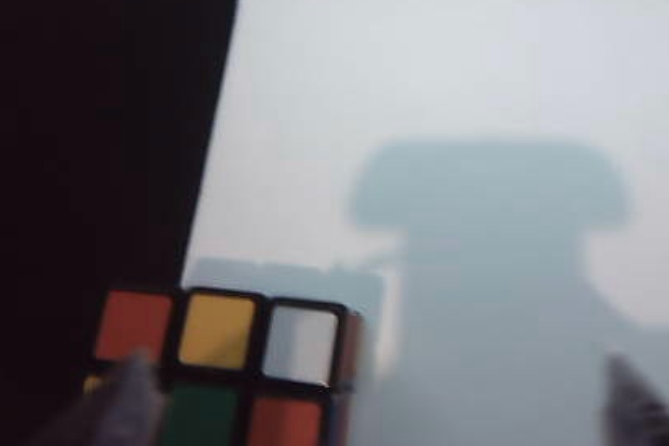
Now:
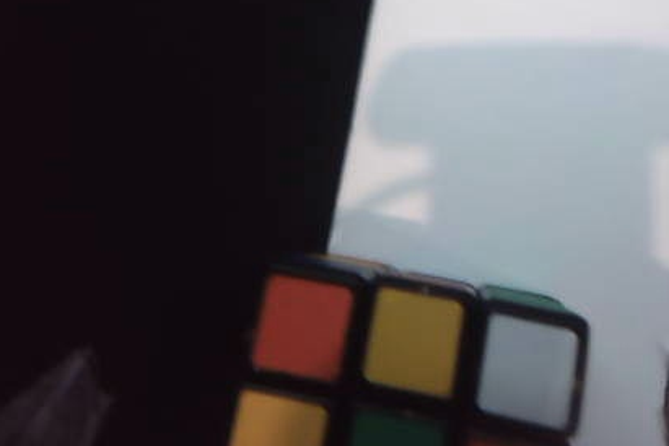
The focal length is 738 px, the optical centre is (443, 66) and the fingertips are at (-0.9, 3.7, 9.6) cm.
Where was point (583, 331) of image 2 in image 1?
[342, 313]
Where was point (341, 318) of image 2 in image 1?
[162, 318]
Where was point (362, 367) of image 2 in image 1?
[177, 352]
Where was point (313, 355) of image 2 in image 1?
[140, 346]
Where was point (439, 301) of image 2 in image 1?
[236, 300]
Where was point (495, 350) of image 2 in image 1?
[277, 332]
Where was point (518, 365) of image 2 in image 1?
[293, 341]
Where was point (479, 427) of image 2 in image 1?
[264, 388]
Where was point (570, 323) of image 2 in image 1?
[332, 308]
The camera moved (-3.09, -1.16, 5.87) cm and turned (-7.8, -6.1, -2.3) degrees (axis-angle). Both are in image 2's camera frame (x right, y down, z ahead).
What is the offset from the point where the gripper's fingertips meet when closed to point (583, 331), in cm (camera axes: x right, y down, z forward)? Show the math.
Same point in image 1: (342, 313)
Lens distortion: small
With the camera's turn undone = (342, 313) rotated by (7.8, 6.1, 2.3) degrees = (416, 201)
Parallax in x = 416 - 583 = -167 px
Pixels from centre = 416 - 443 = -27 px
Depth = (focal length * move right - pixels from centre * move ahead) / parallax = (738 * (-3.09) - (-27) * 5.87) / (-167) = (-2280.42 - (-158.49)) / (-167) = -2121.93 / (-167) = 12.7 cm
Right of the camera = (x - centre x) * depth / focal length = (583 - 443) * 12.7 / 738 = 2.4 cm
Down from the camera = (y - centre y) * depth / focal length = (331 - 66) * 12.7 / 738 = 4.6 cm
From the fingertips = (right, down, depth) - fingertips = (2.4, 4.6, 12.7) - (-0.9, 3.7, 9.6) = (3.3, 0.9, 3.1) cm
Is that point where the fingertips would close? no
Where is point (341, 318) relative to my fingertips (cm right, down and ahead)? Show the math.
Same point in image 1: (162, 318)
Lens distortion: small
With the camera's turn undone = (162, 318) rotated by (7.8, 6.1, 2.3) degrees = (250, 195)
Parallax in y = 195 - 318 = -123 px
Pixels from centre = 195 - 66 = 129 px
Depth = (focal length * move down - pixels from centre * move ahead) / parallax = (738 * (-1.16) - 129 * 5.87) / (-123) = (-856.08 - 757.23) / (-123) = -1613.31 / (-123) = 13.1 cm
Right of the camera = (x - centre x) * depth / focal length = (341 - 443) * 13.1 / 738 = -1.8 cm
Down from the camera = (y - centre y) * depth / focal length = (318 - 66) * 13.1 / 738 = 4.5 cm
From the fingertips = (right, down, depth) - fingertips = (-1.8, 4.5, 13.1) - (-0.9, 3.7, 9.6) = (-0.9, 0.8, 3.5) cm
Is that point where the fingertips would close? no
